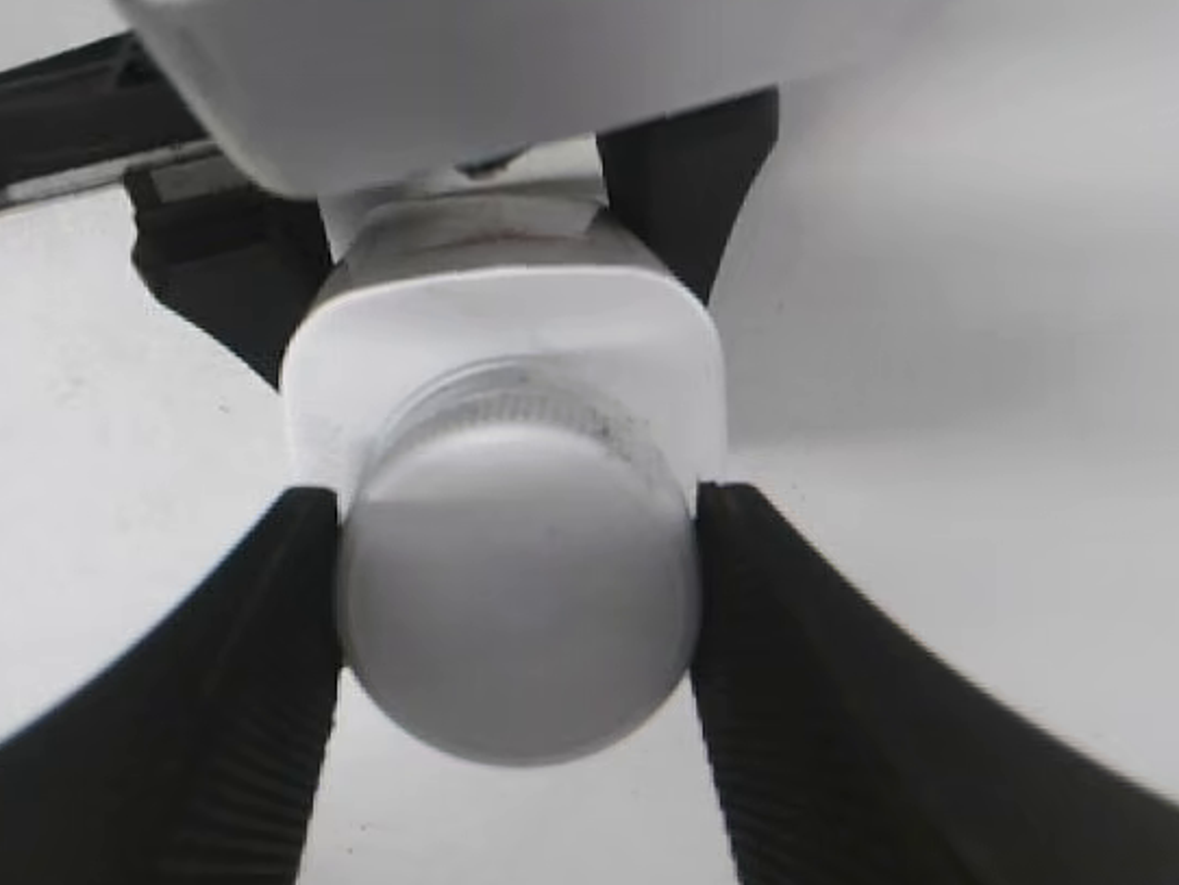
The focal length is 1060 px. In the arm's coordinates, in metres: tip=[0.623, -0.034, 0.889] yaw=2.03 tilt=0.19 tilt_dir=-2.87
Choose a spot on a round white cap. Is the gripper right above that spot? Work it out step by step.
Round white cap: at (516, 592)
Where the gripper would land: (521, 568)
Gap right in the image ≈ -0.001 m
Gap up in the image ≈ 0.004 m
Image right, in the arm's axes = (cos(yaw), sin(yaw)) = (cos(2.03), sin(2.03)) = (-0.443, 0.896)
Image up, in the arm's axes = (-sin(yaw), cos(yaw)) = (-0.896, -0.443)
Move = gap right × image right + gap up × image up = -0.001 × (-0.443, 0.896) + 0.004 × (-0.896, -0.443) = (-0.003, -0.003) m
Target = tip + move = (0.623, -0.034) + (-0.003, -0.003) = (0.620, -0.037) m
Distance to move = √((-0.003)² + (-0.003)²) = 0.004 m
Lined up (within 0.02 m)? 0.004 < 0.02, so yes
